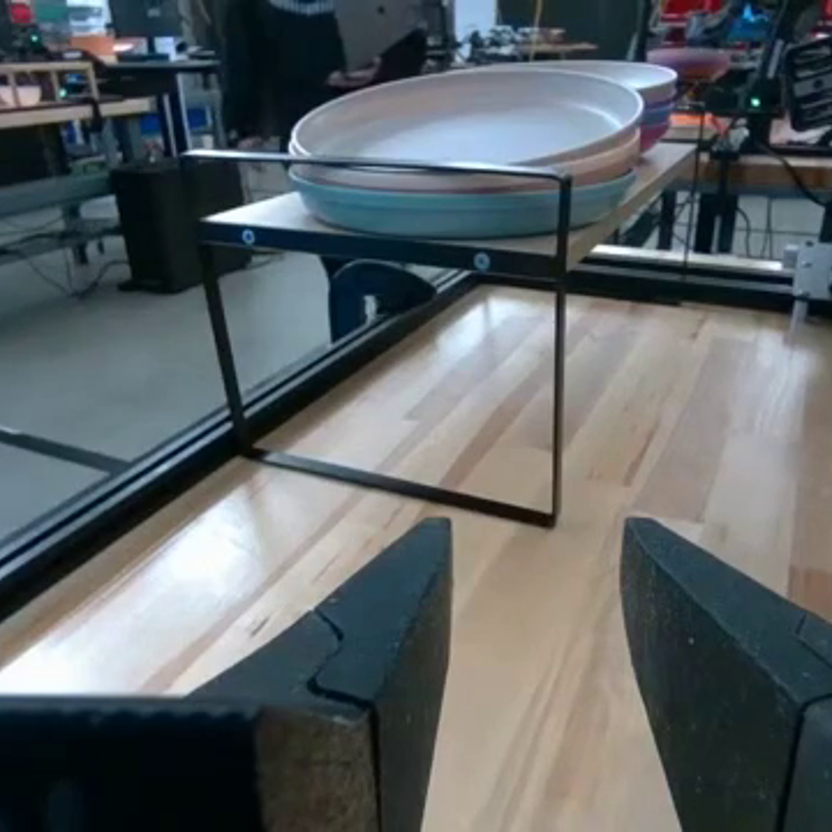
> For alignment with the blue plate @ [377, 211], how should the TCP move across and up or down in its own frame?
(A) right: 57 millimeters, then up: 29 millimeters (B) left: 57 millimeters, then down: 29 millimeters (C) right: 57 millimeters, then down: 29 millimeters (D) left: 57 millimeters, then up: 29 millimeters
(D)
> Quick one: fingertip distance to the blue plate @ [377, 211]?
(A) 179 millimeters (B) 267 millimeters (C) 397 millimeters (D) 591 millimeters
(B)
